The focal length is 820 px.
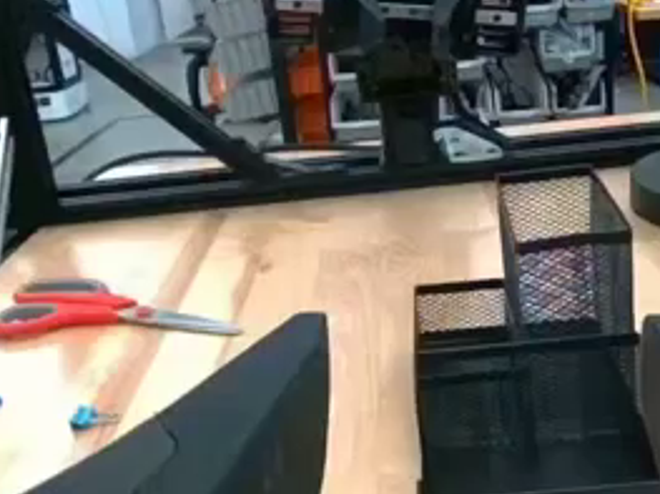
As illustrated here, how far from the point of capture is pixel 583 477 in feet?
1.17

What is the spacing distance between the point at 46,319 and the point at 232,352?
14.8 centimetres

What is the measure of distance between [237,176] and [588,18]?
1689 millimetres

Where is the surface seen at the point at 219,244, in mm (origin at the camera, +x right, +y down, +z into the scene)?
(-90, -3, 690)

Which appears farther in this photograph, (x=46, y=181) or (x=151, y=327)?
(x=46, y=181)

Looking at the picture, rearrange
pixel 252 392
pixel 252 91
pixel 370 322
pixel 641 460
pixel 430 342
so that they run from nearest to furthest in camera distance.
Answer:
1. pixel 252 392
2. pixel 641 460
3. pixel 430 342
4. pixel 370 322
5. pixel 252 91

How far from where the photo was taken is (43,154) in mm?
774

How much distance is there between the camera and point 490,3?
0.58 m

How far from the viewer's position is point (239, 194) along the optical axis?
0.77 m

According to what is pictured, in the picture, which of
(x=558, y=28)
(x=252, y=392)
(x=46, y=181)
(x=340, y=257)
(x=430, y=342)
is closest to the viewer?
(x=252, y=392)

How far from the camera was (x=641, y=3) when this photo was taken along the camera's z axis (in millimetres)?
2255

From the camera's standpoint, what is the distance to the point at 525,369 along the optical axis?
371 mm

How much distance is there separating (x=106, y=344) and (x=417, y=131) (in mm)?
346

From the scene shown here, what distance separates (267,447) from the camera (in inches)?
2.98

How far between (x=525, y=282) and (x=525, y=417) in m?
0.07

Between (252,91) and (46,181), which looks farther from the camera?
(252,91)

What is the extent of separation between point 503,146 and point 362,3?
28.4 cm

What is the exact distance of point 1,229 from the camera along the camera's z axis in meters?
0.73

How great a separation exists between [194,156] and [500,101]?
165.5 cm

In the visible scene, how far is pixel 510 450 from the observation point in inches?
15.07

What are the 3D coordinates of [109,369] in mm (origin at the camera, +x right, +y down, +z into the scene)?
(-133, 75, 514)

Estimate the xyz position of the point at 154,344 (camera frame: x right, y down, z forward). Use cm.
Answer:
(-11.1, 6.2, 53.8)

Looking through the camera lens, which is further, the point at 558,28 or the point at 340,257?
the point at 558,28
